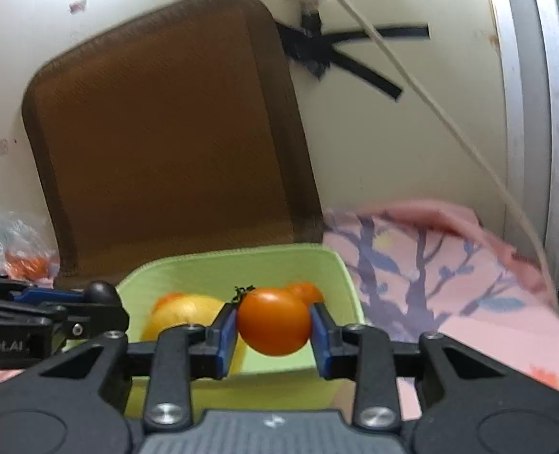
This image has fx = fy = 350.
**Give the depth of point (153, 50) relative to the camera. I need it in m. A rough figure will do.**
0.39m

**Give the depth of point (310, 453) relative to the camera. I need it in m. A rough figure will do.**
0.05m

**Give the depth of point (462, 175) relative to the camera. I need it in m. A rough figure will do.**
0.42m

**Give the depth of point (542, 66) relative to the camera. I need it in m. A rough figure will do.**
0.32m

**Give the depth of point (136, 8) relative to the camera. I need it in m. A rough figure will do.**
0.38m

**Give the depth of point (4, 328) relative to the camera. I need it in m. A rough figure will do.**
0.10m

